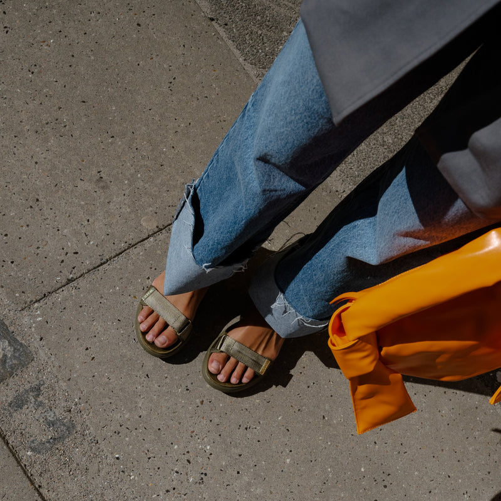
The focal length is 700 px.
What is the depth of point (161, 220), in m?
1.31
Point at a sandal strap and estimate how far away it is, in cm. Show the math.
Location: (243, 354)
Edge pixels: (218, 339), (267, 367)
Span in pixels = √((267 - 218)² + (367 - 339)²) = 56 px
Physical span ≈ 9.7 cm
Distance from the camera = focal length · physical span / span in pixels = 700 · 9.7 / 56 = 121.2 cm
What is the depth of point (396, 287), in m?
0.87
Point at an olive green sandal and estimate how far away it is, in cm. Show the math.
Location: (169, 318)
Edge pixels: (151, 286), (173, 354)
Span in pixels = √((173 - 151)² + (354 - 286)²) = 71 px
Physical span ≈ 12.2 cm
Distance from the camera = focal length · physical span / span in pixels = 700 · 12.2 / 71 = 120.3 cm
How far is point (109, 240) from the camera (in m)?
1.28
